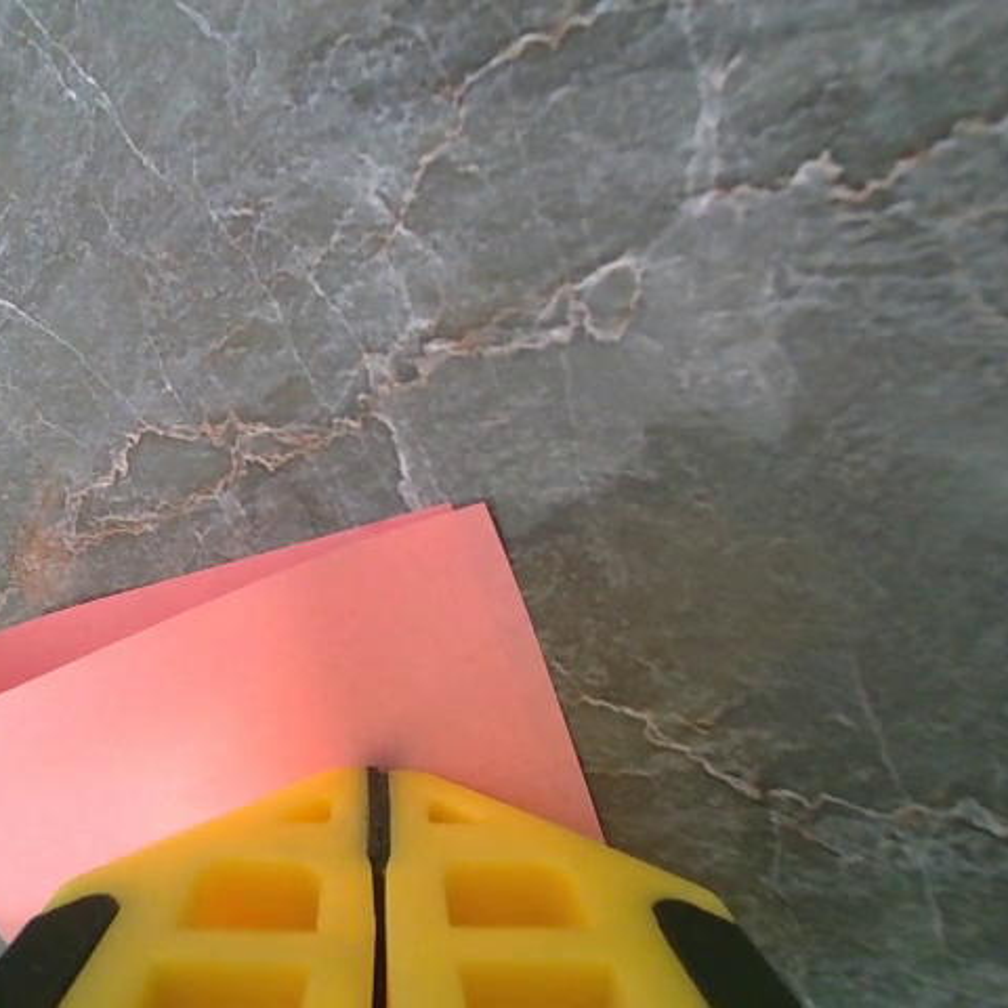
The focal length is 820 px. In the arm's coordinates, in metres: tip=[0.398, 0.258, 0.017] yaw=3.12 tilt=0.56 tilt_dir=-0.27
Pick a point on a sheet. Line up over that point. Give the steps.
Sheet: pixel (253, 673)
Spot straight below the gripper: (390, 805)
Error right in the image ≈ -0.012 m
Error up in the image ≈ 0.018 m
Image right, in the arm's axes = (cos(yaw), sin(yaw)) = (cos(3.12), sin(3.12)) = (-1.000, 0.022)
Image up, in the arm's axes = (-sin(yaw), cos(yaw)) = (-0.022, -1.000)
Move = error right × image right + error up × image up = -0.012 × (-1.000, 0.022) + 0.018 × (-0.022, -1.000) = (0.012, -0.018) m
Goal = tip + move = (0.398, 0.258) + (0.012, -0.018) = (0.410, 0.240) m
Length of the move = √(0.012² + (-0.018)²) = 0.022 m
Lined up before moving (within 0.02 m)? 0.022 ≥ 0.02, so no
